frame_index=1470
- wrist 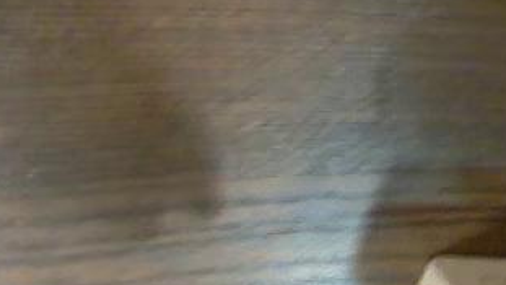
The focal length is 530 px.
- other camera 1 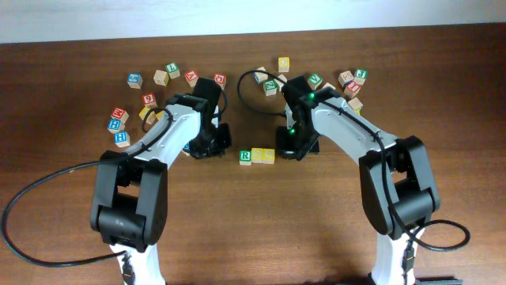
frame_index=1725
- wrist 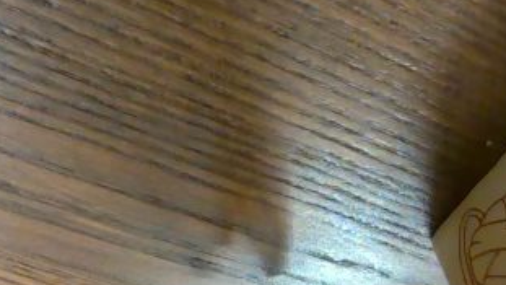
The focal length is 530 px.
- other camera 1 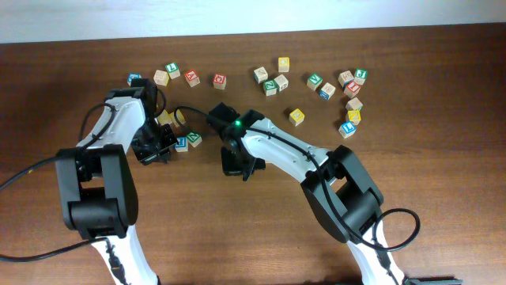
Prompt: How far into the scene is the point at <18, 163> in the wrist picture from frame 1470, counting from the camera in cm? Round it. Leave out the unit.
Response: 9

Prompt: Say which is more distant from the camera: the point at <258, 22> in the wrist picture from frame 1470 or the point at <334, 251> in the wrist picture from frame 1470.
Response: point at <334, 251> in the wrist picture from frame 1470

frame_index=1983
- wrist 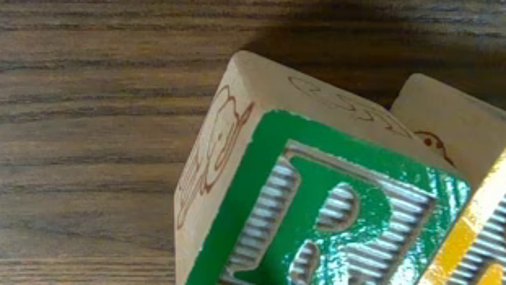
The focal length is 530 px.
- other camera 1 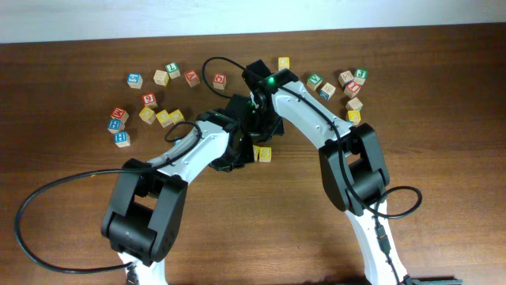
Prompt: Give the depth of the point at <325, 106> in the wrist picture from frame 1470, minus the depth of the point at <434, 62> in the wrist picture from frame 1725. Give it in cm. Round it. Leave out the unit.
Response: 2

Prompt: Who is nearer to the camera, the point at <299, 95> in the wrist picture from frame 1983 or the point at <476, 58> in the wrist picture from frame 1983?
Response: point at <299, 95> in the wrist picture from frame 1983

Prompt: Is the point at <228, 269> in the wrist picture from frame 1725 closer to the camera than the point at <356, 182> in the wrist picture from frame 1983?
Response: no

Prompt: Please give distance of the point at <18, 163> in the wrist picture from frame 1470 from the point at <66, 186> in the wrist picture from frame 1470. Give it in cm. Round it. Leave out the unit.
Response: 1

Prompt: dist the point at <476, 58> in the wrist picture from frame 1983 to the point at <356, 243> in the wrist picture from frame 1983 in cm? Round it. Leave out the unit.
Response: 5

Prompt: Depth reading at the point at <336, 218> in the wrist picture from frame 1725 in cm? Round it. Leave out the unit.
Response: 9

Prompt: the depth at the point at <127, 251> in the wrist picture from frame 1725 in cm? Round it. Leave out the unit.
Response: 10

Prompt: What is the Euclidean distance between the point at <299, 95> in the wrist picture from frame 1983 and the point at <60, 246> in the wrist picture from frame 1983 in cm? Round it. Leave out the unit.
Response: 6

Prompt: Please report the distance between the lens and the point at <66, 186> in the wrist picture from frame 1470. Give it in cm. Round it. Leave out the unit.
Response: 10

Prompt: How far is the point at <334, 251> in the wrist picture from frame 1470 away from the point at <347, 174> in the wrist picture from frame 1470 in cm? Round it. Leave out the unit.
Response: 2

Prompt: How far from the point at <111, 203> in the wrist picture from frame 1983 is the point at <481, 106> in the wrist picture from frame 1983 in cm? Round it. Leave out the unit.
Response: 6

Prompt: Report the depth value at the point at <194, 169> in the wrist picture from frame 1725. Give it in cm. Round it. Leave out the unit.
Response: 9

